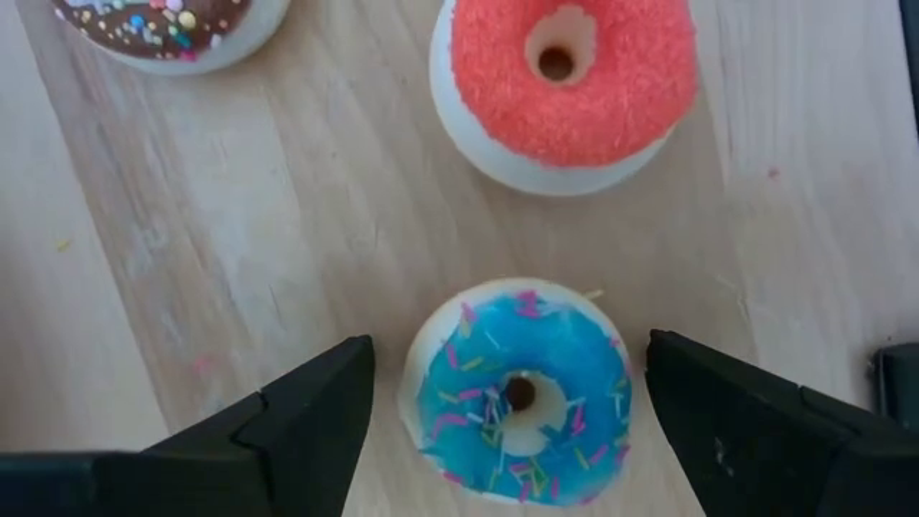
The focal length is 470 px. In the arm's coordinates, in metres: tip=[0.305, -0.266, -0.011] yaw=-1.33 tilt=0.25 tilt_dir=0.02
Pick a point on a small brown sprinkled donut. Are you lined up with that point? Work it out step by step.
Small brown sprinkled donut: pixel (170, 22)
Spot straight below the gripper: (506, 344)
Gap right in the picture ≈ -0.063 m
Gap up in the picture ≈ 0.065 m
Picture right, in the arm's axes = (cos(yaw), sin(yaw)) = (cos(-1.33), sin(-1.33)) = (0.238, -0.971)
Picture up, in the arm's axes = (-sin(yaw), cos(yaw)) = (0.971, 0.238)
Move = gap right × picture right + gap up × picture up = -0.063 × (0.238, -0.971) + 0.065 × (0.971, 0.238) = (0.048, 0.077) m
Target = tip + move = (0.305, -0.266) + (0.048, 0.077) = (0.353, -0.189) m
Distance to move = √(0.048² + 0.077²) = 0.091 m
Lined up (within 0.02 m)? 0.091 ≥ 0.02, so no
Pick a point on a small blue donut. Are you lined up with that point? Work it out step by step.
Small blue donut: pixel (520, 391)
Spot straight below the gripper: (506, 344)
Gap right in the picture ≈ 0.001 m
Gap up in the picture ≈ -0.005 m
Picture right, in the arm's axes = (cos(yaw), sin(yaw)) = (cos(-1.33), sin(-1.33)) = (0.238, -0.971)
Picture up, in the arm's axes = (-sin(yaw), cos(yaw)) = (0.971, 0.238)
Move = gap right × picture right + gap up × picture up = 0.001 × (0.238, -0.971) + (-0.005) × (0.971, 0.238) = (-0.005, -0.002) m
Target = tip + move = (0.305, -0.266) + (-0.005, -0.002) = (0.300, -0.268) m
Distance to move = √((-0.005)² + (-0.002)²) = 0.005 m
Lined up (within 0.02 m)? 0.005 < 0.02, so yes
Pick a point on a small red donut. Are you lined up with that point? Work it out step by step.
Small red donut: pixel (565, 79)
Spot straight below the gripper: (506, 344)
Gap right in the picture ≈ 0.008 m
Gap up in the picture ≈ 0.056 m
Picture right, in the arm's axes = (cos(yaw), sin(yaw)) = (cos(-1.33), sin(-1.33)) = (0.238, -0.971)
Picture up, in the arm's axes = (-sin(yaw), cos(yaw)) = (0.971, 0.238)
Move = gap right × picture right + gap up × picture up = 0.008 × (0.238, -0.971) + 0.056 × (0.971, 0.238) = (0.056, 0.006) m
Target = tip + move = (0.305, -0.266) + (0.056, 0.006) = (0.361, -0.260) m
Distance to move = √(0.056² + 0.006²) = 0.056 m
Lined up (within 0.02 m)? 0.056 ≥ 0.02, so no
